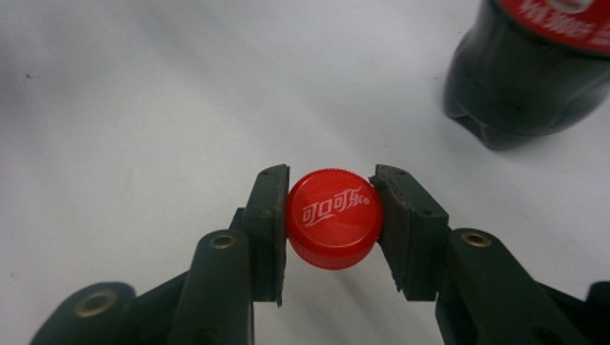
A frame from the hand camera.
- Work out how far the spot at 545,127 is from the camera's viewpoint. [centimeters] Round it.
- About 13 cm.
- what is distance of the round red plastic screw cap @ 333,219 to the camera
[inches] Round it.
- About 3 in.
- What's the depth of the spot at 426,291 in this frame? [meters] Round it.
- About 0.08 m.
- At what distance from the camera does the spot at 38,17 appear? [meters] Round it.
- About 0.22 m.
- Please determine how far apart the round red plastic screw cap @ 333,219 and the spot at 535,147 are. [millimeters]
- About 120 mm.
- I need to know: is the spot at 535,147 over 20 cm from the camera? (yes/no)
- No.
